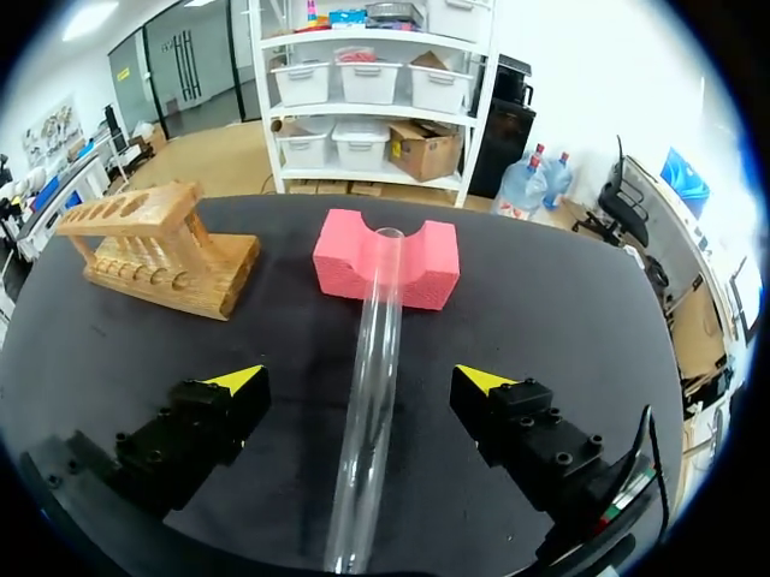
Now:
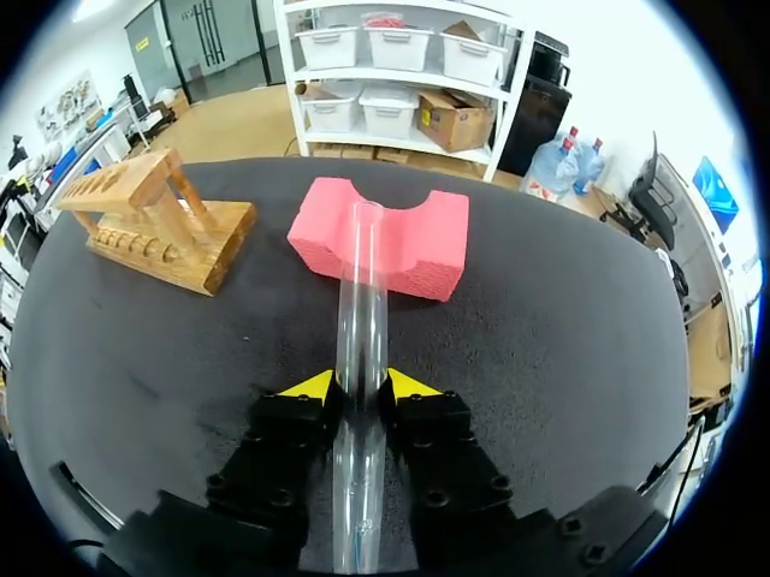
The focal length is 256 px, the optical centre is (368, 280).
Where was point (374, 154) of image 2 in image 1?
[348, 188]
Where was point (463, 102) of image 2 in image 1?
[432, 132]
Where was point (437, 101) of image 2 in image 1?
[407, 132]
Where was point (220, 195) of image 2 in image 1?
[221, 229]
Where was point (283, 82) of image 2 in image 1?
[258, 118]
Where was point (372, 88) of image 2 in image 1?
[344, 123]
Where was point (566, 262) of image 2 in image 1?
[539, 268]
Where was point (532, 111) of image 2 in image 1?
[498, 133]
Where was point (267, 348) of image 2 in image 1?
[286, 363]
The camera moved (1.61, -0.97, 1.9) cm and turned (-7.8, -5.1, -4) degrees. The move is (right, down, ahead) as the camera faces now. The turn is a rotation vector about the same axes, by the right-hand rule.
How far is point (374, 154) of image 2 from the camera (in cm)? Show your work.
In image 1: (348, 188)
Lens distortion: too large to triangulate
Depth by eye: about 138.8 cm
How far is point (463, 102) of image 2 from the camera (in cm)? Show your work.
In image 1: (432, 132)
Lens distortion: too large to triangulate
Depth by eye: about 101.5 cm
